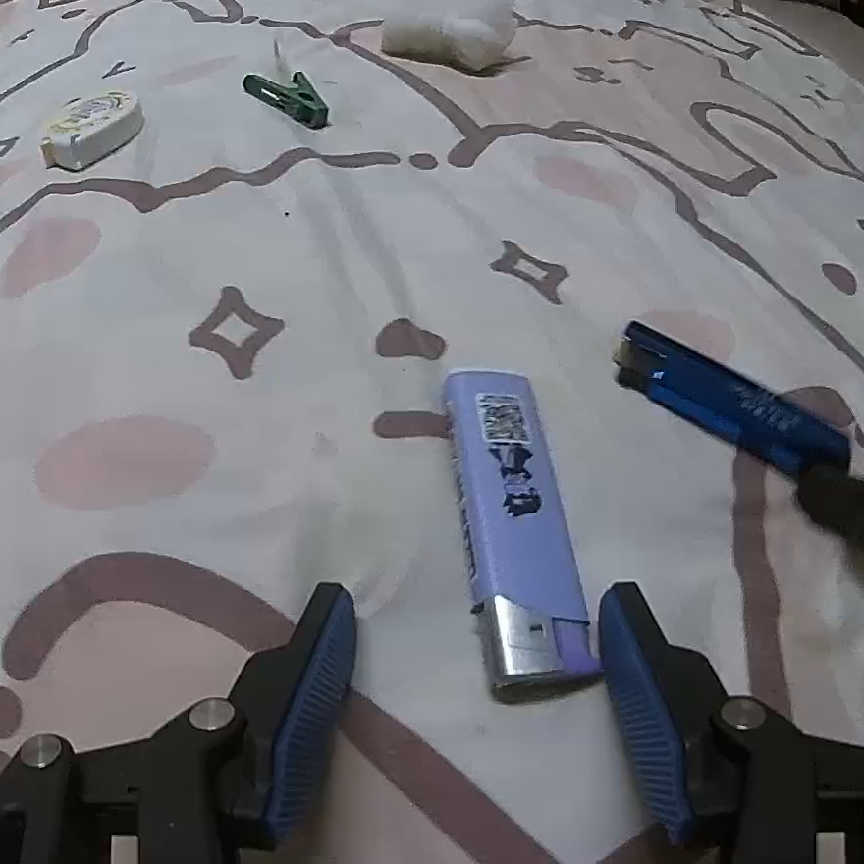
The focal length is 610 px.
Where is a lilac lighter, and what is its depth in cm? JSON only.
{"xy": [529, 598], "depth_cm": 11.9}
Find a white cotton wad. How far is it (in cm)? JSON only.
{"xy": [469, 31], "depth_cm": 28.9}
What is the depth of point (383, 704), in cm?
11.0
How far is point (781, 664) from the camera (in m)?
0.125
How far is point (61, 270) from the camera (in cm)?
16.7
